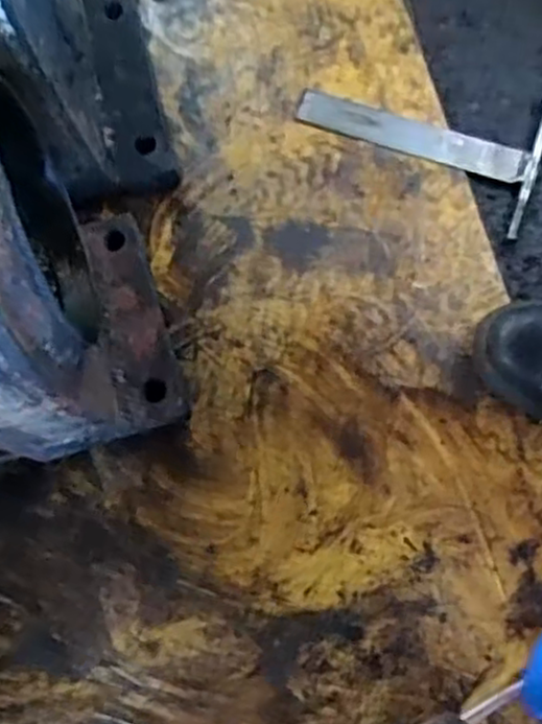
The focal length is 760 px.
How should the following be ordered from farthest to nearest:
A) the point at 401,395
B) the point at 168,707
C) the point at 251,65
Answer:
the point at 251,65, the point at 401,395, the point at 168,707

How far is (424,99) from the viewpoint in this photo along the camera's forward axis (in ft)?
2.482

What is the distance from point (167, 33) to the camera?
0.792m

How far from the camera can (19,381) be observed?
0.457 metres

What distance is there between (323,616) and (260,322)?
0.862 ft

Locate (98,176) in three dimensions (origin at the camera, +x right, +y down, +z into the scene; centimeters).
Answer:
(-15.1, -16.2, 70.6)

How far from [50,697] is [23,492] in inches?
6.72

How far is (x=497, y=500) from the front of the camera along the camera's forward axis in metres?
0.630

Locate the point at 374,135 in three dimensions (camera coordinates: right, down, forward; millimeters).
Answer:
(101, -214, 745)

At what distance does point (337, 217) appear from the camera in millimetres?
718

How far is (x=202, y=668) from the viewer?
0.608 meters

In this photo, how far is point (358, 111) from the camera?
0.749 m

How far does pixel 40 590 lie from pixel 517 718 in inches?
16.03

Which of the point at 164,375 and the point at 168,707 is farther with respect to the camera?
the point at 164,375

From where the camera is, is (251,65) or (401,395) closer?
(401,395)

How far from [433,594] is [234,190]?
41.2cm

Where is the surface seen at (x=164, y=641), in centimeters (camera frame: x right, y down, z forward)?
(-8.7, 23.2, 61.7)

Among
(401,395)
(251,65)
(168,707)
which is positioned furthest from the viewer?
(251,65)

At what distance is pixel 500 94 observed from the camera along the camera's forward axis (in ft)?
2.504

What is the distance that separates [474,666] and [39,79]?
1.807 ft

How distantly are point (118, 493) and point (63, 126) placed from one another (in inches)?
11.71

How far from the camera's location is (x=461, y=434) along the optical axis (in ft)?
2.133
